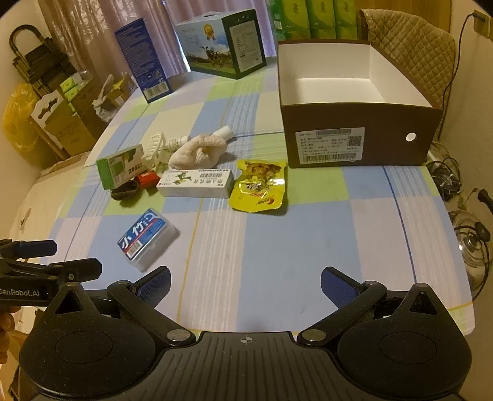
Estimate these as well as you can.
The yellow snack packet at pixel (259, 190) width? Just about 77 mm.
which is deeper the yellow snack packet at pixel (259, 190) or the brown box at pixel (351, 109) The yellow snack packet, by depth.
